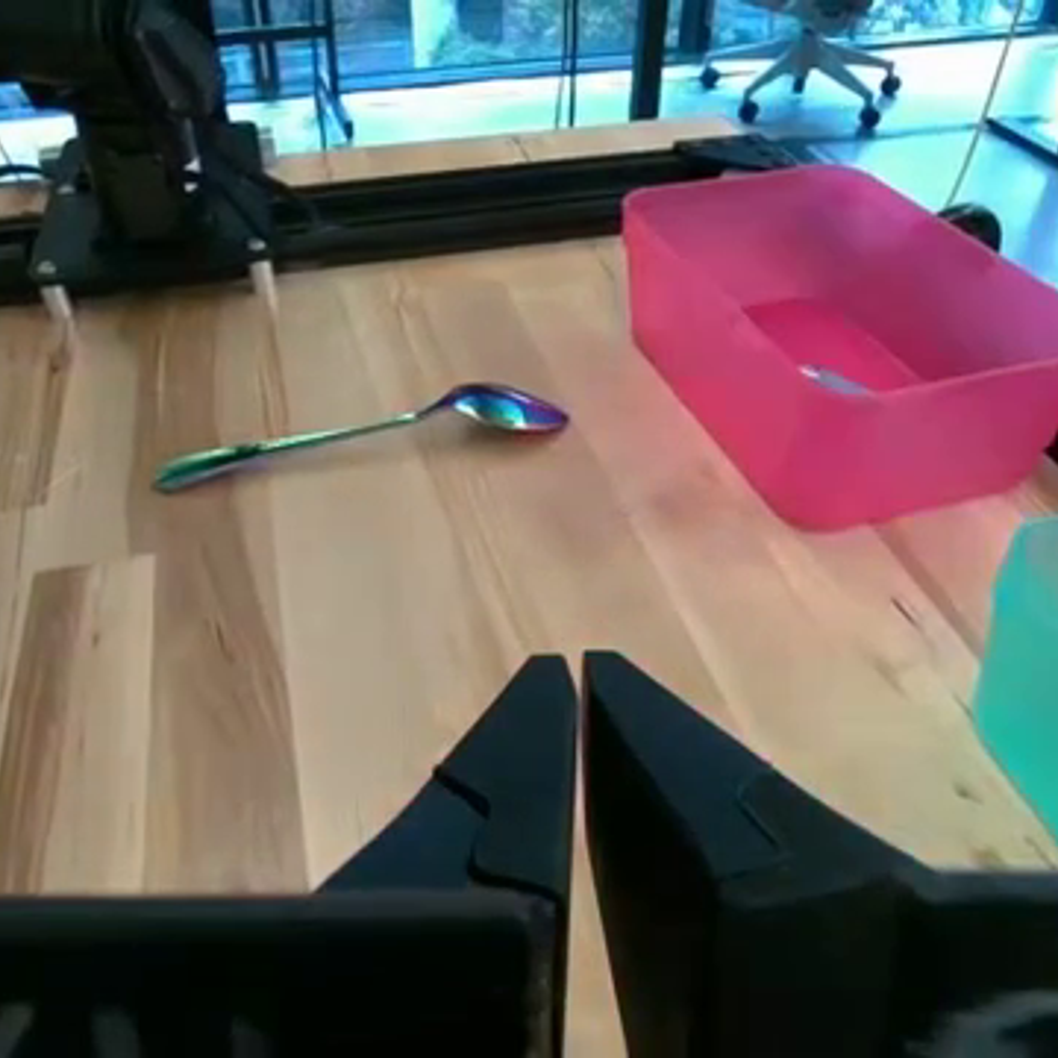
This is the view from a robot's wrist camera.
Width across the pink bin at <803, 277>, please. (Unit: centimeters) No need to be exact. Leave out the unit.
20
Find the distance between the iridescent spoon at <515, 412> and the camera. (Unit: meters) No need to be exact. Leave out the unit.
0.40
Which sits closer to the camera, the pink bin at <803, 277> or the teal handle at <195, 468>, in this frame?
teal handle
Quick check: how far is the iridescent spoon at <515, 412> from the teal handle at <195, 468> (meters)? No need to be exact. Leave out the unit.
0.13
